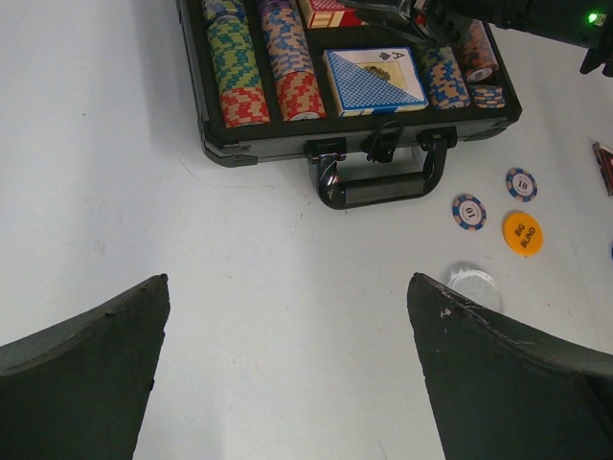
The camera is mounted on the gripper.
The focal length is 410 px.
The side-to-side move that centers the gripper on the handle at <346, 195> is 0.054 meters to the right.
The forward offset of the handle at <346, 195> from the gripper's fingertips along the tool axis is 0.196 meters.
